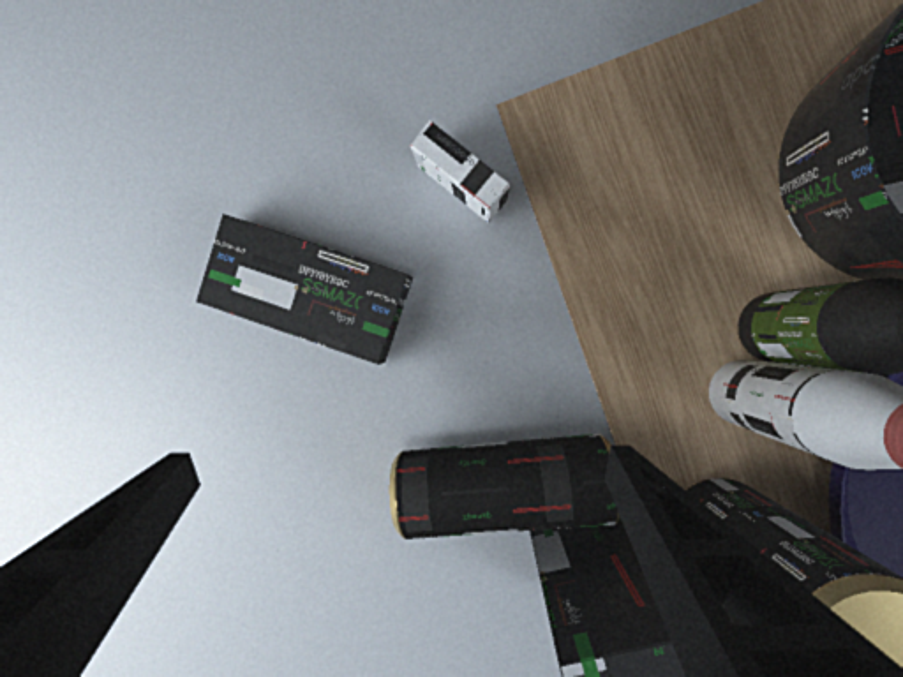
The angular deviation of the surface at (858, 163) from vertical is 3 degrees.
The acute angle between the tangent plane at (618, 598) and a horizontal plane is 90 degrees.
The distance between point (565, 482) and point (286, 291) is 209 millimetres.
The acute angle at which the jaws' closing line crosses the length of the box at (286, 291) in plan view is 19 degrees.
